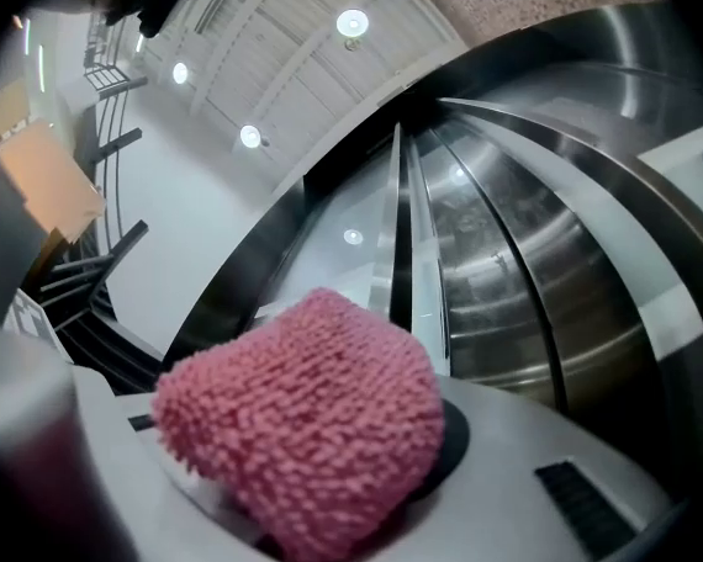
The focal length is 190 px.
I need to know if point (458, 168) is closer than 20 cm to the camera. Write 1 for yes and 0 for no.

0

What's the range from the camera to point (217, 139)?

353 cm

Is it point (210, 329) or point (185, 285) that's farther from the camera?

point (185, 285)

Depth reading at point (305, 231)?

94 cm

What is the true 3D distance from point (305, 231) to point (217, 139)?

545 cm

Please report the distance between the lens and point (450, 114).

54 cm

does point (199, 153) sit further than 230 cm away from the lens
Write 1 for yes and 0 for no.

1

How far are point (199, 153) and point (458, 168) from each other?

568 cm

